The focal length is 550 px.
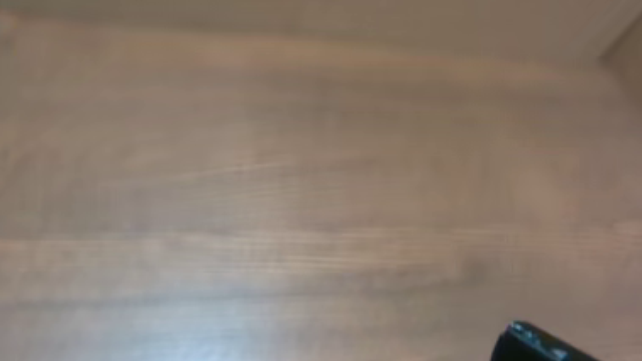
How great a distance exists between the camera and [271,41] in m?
0.885

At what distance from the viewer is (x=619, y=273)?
33.04 inches

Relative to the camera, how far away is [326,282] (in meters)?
0.655

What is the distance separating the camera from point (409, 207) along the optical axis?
0.772 m

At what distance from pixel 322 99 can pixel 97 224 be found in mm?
396

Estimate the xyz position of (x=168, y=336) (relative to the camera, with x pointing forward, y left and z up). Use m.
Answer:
(0.549, 0.155, -0.157)

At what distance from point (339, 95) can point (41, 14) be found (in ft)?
1.517

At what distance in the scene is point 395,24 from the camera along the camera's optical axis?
953 millimetres

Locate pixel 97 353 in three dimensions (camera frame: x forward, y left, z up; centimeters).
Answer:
(51.3, 21.6, -16.7)

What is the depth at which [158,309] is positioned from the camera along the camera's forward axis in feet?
1.840

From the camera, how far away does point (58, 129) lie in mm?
640

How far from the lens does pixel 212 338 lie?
566 millimetres

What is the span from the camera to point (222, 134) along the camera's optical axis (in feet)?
2.394

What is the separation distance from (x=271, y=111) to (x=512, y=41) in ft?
1.745

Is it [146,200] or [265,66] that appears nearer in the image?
[146,200]

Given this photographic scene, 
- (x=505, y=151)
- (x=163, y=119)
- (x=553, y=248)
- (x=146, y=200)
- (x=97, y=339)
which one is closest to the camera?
(x=97, y=339)

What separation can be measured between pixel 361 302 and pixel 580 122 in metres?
0.607

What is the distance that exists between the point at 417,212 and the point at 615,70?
2.174ft

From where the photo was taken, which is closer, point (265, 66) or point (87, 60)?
point (87, 60)

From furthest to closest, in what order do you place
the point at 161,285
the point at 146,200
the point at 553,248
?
the point at 553,248
the point at 146,200
the point at 161,285

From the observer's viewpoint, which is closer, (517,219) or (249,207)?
(249,207)

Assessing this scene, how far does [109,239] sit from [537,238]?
0.582m

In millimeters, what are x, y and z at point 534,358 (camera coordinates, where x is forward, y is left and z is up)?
(90, -32, -27)
